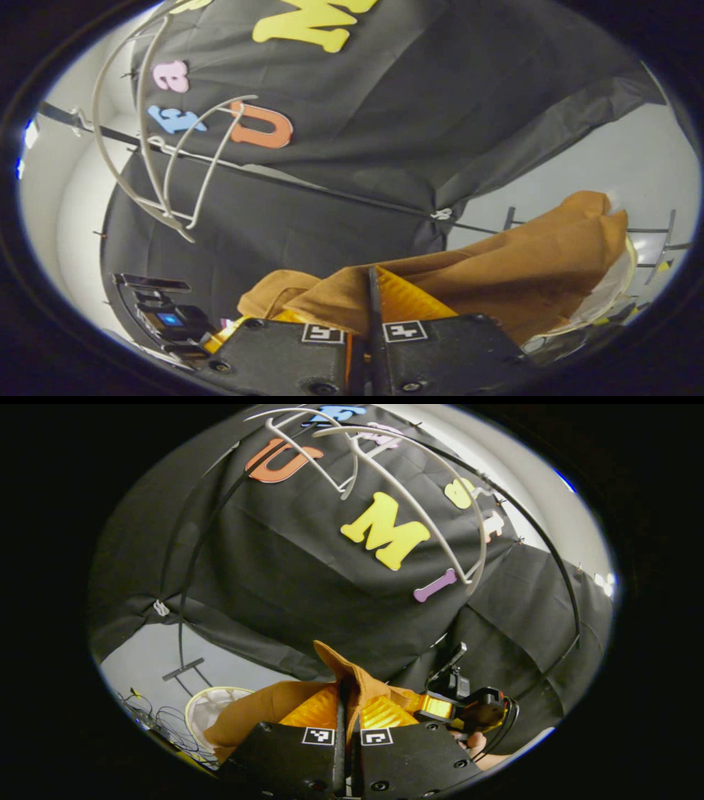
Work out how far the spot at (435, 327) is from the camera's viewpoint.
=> 72 mm
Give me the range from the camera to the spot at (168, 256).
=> 1118 mm
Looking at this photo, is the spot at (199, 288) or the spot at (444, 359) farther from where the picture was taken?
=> The spot at (199, 288)
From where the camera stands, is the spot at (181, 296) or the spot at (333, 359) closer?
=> The spot at (333, 359)
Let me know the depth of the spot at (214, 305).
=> 1092 mm
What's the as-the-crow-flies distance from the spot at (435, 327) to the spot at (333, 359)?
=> 41 mm
